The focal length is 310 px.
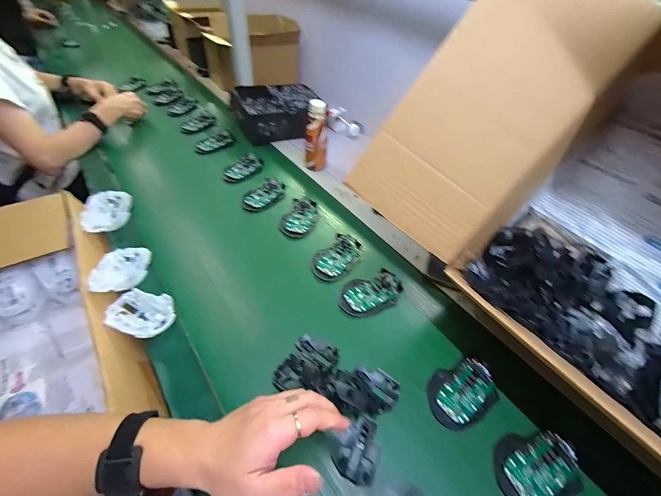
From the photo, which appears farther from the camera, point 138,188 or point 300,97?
point 300,97

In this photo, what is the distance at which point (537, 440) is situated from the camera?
15.32 inches

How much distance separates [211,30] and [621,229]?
1.241m

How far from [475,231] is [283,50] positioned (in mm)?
886

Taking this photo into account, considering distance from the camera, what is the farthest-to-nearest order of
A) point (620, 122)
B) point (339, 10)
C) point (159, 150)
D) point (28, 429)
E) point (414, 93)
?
1. point (339, 10)
2. point (159, 150)
3. point (620, 122)
4. point (414, 93)
5. point (28, 429)

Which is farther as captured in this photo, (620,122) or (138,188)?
(138,188)

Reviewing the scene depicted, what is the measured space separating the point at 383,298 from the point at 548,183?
31.1cm

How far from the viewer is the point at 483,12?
349mm

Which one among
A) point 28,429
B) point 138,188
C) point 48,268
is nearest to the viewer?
point 28,429

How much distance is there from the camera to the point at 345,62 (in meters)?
1.056

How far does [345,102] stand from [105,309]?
40.07 inches

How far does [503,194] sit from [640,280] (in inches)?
8.88

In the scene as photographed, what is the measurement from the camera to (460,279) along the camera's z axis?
0.407 meters

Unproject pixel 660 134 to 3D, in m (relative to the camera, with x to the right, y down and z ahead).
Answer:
(0.439, -0.151, 0.405)

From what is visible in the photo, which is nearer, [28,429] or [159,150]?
[28,429]

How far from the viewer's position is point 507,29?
0.355m

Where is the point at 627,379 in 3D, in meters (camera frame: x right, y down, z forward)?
(0.363, 0.160, 0.372)

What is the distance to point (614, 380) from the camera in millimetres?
381

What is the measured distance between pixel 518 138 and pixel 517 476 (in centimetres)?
40.7

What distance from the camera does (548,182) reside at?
0.468m

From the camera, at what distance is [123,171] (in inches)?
29.90

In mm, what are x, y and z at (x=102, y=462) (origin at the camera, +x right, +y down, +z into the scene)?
(-201, 189, 269)

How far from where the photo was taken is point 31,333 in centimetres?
47.4
